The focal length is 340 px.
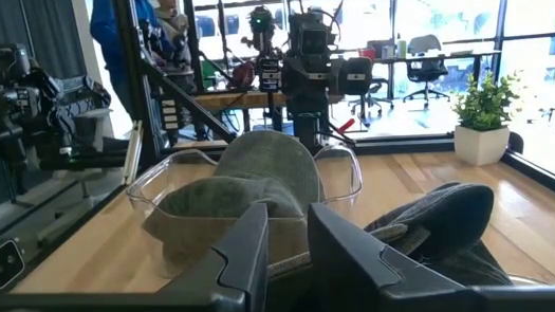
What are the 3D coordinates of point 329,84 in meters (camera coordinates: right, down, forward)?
(0.086, -0.120, 0.588)

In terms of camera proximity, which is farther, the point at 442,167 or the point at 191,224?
the point at 442,167

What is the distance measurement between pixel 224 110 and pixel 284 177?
1459mm

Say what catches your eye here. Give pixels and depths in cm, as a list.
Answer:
- dark hat (442,228): 16.4 cm
- table (400,176): 64.8 cm
- small potted plant (481,112): 64.6 cm

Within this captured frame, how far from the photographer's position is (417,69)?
4.03 m

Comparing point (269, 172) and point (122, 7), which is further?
point (122, 7)

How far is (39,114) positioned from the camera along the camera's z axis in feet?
2.47

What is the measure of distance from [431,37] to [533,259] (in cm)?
402.8

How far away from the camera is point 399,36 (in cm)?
392.5

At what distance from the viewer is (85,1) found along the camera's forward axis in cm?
289.0

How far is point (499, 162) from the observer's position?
2.217 feet

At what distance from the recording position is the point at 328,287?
88 millimetres

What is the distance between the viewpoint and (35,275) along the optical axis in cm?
40.8

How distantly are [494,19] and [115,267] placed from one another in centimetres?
448.4

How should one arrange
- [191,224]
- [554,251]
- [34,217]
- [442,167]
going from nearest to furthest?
[191,224]
[554,251]
[442,167]
[34,217]

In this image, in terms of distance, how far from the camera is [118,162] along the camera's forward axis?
805 mm

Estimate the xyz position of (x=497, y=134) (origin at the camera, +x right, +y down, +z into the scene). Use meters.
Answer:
(0.404, -0.038, 0.652)

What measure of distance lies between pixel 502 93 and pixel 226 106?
4.548 ft
